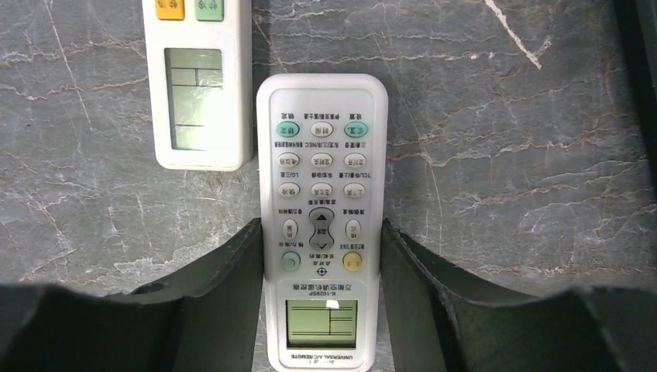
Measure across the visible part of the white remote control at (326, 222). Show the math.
Physical size ≈ 4.7 cm
Edge pixels: (262, 222), (381, 222)
Apparent size = 381 − 262 = 119 px
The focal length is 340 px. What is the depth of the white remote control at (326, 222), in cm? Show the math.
Distance from the camera = focal length × physical size / apparent size = 340 × 4.7 / 119 = 13.4 cm
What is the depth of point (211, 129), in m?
0.128
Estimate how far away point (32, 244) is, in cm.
16.3
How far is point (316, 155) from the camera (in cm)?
12.6
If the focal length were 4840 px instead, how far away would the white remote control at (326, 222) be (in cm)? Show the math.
Distance from the camera = focal length × physical size / apparent size = 4840 × 4.7 / 119 = 191.2 cm
